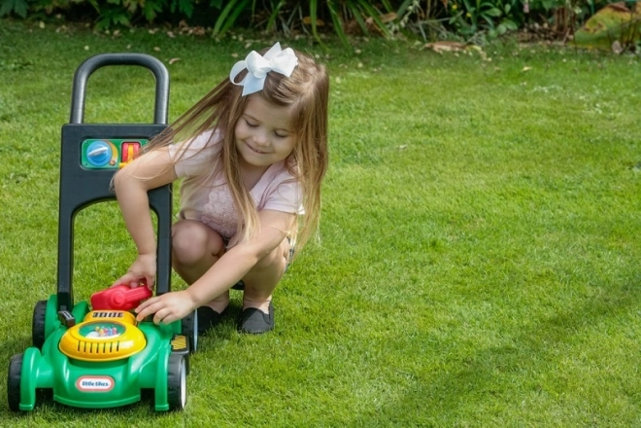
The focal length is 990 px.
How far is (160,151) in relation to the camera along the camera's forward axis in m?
2.59

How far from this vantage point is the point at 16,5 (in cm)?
623

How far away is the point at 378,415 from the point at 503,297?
853mm

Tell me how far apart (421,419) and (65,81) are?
3.46m

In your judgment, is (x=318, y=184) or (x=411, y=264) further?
(x=411, y=264)

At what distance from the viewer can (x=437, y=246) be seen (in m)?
3.57

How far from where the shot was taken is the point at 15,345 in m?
2.79

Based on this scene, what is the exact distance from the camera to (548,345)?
113 inches

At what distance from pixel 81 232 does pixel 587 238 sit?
1846 millimetres

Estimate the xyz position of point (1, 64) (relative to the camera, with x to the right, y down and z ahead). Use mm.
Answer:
(-1768, -826, 5512)

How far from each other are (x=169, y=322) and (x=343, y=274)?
98 centimetres

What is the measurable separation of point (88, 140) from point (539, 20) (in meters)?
5.01

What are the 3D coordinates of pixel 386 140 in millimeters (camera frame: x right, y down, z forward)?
(307, -344, 4664)

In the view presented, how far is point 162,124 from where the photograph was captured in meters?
2.66

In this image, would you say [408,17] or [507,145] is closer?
[507,145]

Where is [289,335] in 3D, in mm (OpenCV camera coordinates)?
(-90, 357, 2938)

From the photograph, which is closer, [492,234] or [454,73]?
[492,234]

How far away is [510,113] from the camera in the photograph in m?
5.07

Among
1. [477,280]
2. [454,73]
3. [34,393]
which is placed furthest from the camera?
[454,73]

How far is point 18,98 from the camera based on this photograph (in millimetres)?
4992

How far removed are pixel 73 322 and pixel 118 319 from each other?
138 mm

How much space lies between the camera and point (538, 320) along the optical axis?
9.94 feet

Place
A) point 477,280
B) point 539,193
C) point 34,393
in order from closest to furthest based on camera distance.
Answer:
point 34,393
point 477,280
point 539,193
